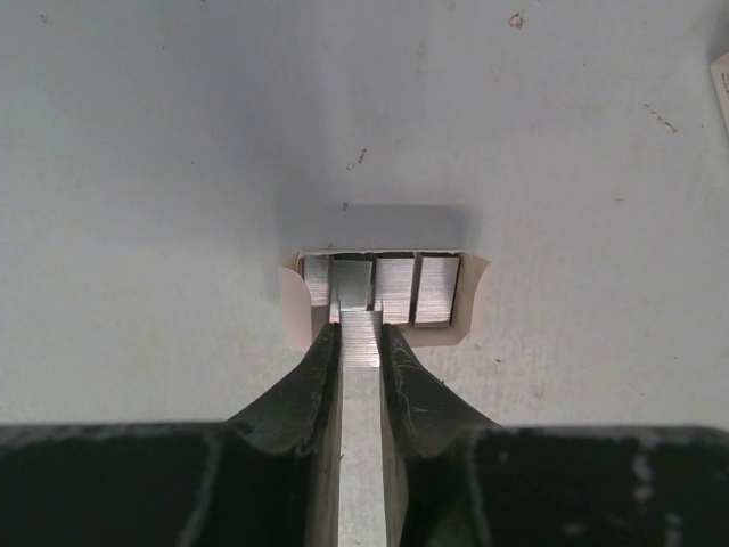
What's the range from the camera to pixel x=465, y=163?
~151 millimetres
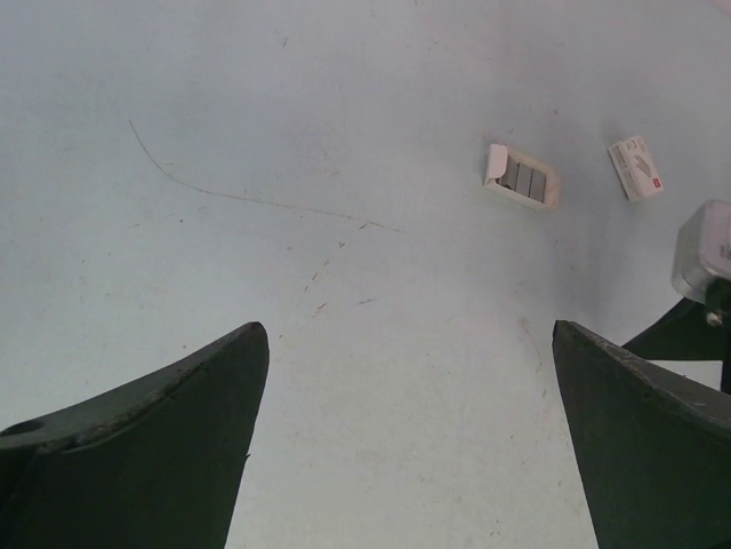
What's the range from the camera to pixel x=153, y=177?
~273 millimetres
